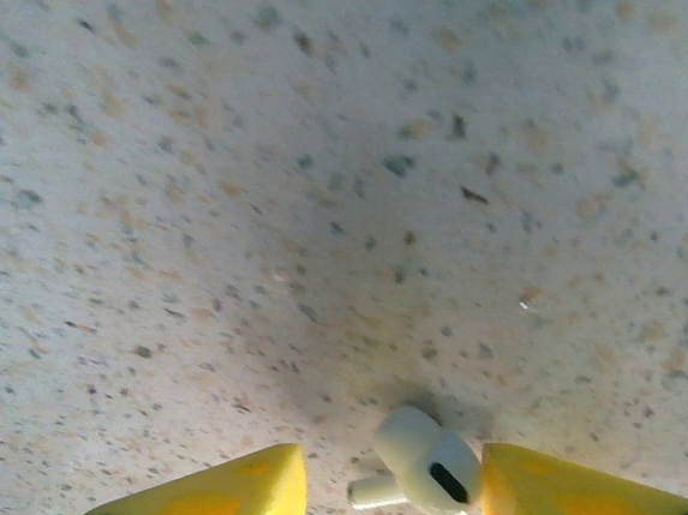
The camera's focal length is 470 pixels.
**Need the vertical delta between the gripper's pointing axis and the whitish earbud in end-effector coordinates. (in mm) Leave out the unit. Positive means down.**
-6

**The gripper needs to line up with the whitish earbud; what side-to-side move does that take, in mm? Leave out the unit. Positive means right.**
+6

